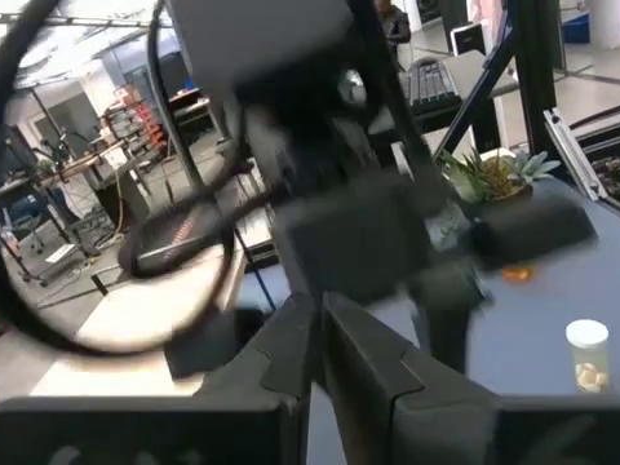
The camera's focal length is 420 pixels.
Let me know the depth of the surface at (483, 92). The surface at (483, 92) sits about 644 mm away.
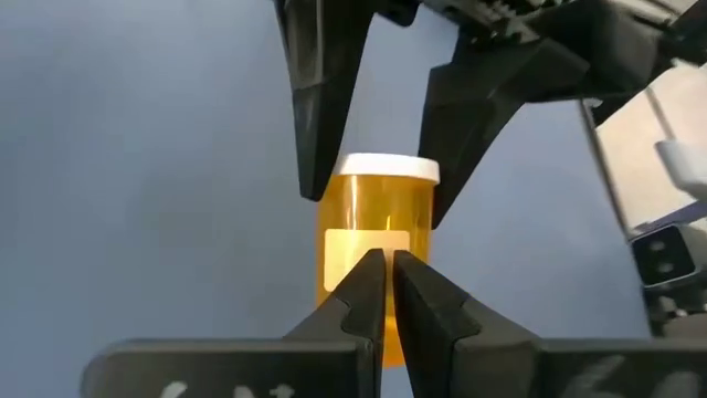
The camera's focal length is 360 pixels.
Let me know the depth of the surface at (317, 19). The surface at (317, 19) sits about 101 mm away.
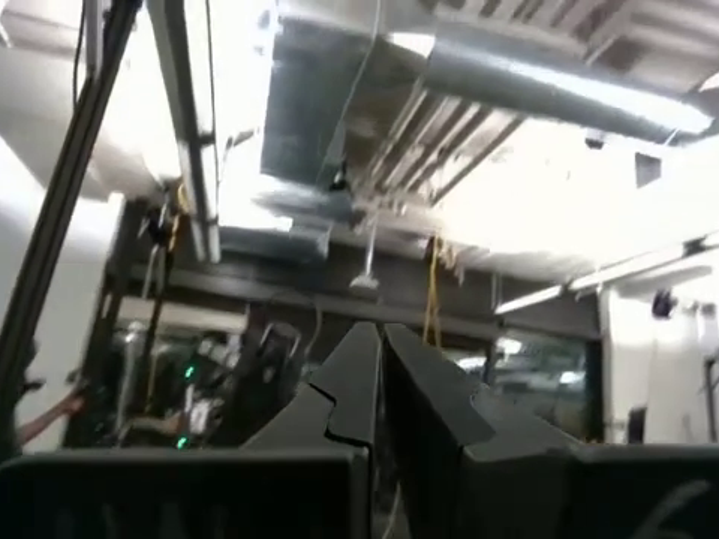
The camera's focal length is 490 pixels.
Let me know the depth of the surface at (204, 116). The surface at (204, 116) sits about 2414 mm away.
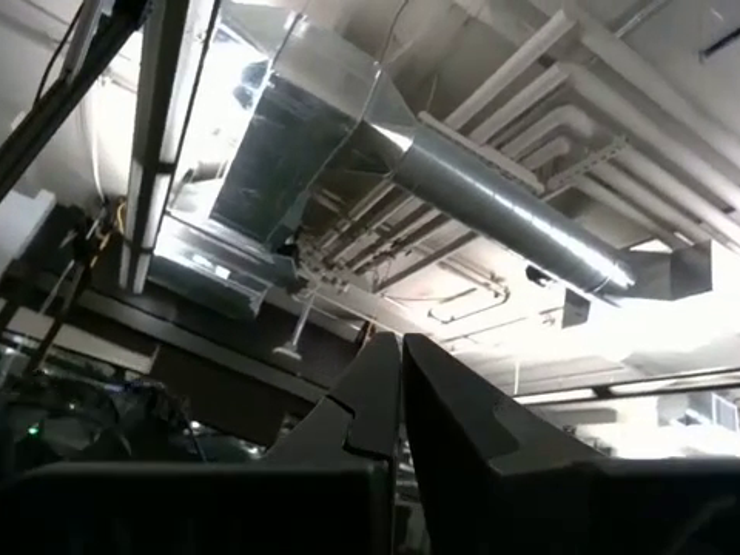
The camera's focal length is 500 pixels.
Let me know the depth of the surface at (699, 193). The surface at (699, 193) sits about 2170 mm away.
